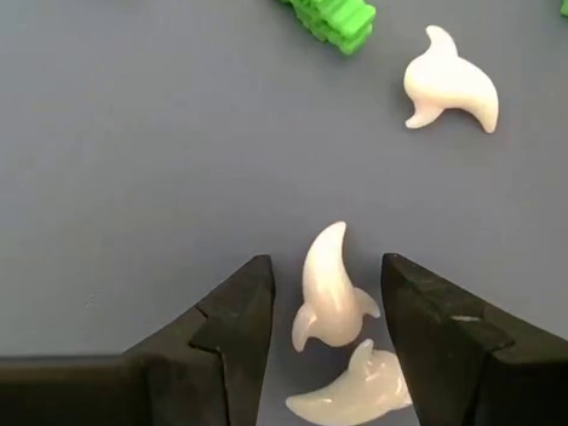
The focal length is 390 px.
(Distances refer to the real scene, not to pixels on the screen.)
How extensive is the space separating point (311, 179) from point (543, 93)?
0.076 meters

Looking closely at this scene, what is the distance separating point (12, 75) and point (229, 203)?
6.9 cm

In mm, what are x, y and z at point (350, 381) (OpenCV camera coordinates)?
(18, 45, 104)

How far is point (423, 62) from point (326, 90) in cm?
2.7

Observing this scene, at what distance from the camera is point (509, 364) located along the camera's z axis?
2.16 inches

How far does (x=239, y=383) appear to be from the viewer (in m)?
0.070

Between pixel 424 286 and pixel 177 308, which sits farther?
pixel 177 308

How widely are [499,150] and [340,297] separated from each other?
0.065 meters

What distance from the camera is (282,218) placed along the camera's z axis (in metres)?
0.111

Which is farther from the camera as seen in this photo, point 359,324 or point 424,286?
point 359,324

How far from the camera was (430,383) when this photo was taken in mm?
78

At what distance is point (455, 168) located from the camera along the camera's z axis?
4.55 inches

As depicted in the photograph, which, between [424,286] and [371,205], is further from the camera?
[371,205]

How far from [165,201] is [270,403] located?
0.063 m

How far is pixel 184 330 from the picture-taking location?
0.216ft

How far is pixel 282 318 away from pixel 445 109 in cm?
7.7

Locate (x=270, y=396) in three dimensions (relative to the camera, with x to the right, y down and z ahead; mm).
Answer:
(-4, 50, 108)

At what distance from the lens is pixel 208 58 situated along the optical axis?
11.2cm

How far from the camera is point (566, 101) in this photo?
0.119m

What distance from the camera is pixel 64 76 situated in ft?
0.357

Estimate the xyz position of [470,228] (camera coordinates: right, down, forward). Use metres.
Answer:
(0.055, 0.004, 0.115)
